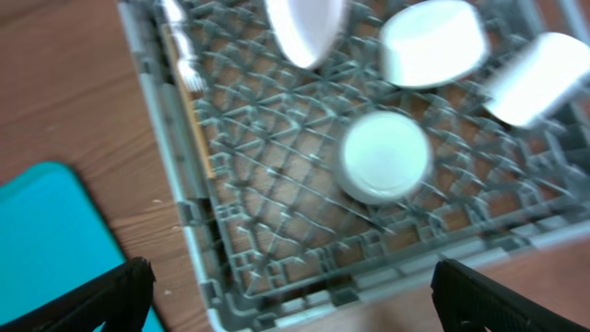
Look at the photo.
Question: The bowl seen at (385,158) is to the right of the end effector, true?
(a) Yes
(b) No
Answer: a

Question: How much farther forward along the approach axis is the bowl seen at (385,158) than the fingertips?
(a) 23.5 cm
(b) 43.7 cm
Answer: a

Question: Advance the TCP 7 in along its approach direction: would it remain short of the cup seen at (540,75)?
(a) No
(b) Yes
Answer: b

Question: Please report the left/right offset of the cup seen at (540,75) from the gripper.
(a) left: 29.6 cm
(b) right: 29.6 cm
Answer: b

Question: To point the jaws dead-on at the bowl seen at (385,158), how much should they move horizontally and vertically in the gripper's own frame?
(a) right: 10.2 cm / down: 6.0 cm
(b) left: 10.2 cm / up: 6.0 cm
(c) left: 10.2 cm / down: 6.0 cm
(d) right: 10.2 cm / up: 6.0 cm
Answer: a

